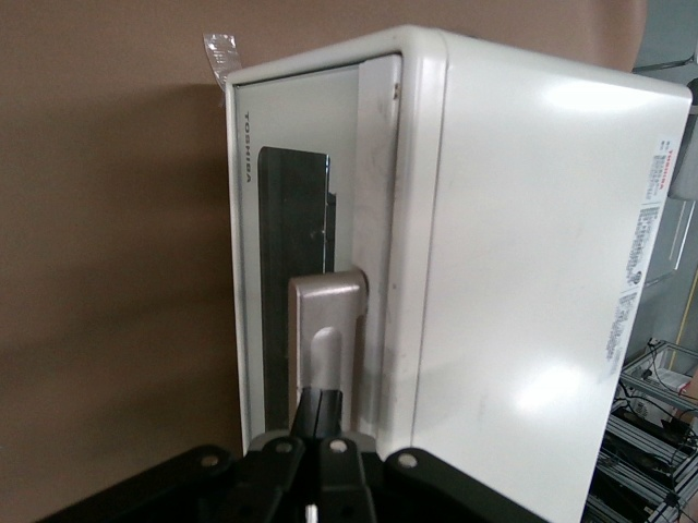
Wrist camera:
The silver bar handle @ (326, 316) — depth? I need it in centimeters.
14.8 centimeters or so.
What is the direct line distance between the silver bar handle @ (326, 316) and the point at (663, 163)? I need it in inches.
Straight line: 8.1 inches.
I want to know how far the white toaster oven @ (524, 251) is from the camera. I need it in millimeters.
174 millimeters from the camera.
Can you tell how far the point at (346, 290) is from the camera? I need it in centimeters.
Somewhere near 14.9 centimeters.
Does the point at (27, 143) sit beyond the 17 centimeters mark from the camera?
Yes
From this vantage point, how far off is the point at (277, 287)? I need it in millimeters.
241 millimeters.
